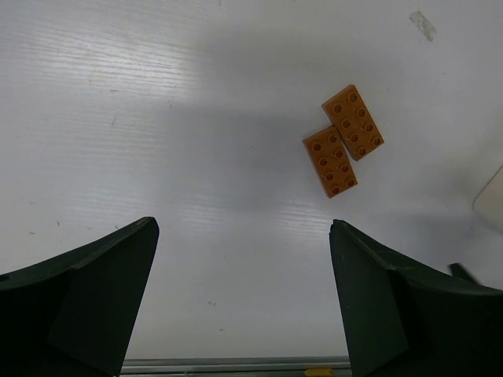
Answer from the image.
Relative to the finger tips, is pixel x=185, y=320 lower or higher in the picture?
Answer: In the picture, pixel x=185, y=320 appears lower than the finger tips.
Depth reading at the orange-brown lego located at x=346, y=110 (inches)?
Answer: The depth is 10.7 in.
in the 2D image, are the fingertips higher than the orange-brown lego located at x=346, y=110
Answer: No.
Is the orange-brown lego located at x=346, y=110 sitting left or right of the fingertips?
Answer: I'd say right.
